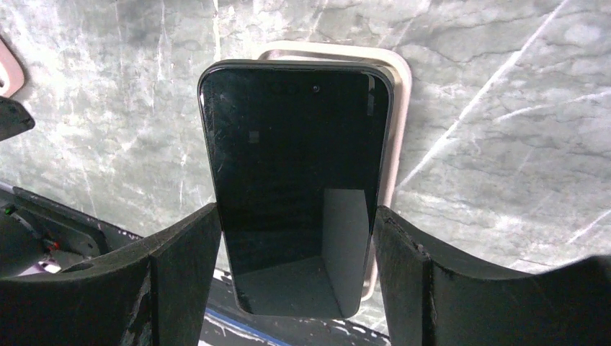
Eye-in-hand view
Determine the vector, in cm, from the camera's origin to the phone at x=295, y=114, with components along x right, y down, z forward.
(-0.6, -2.1, 11.6)
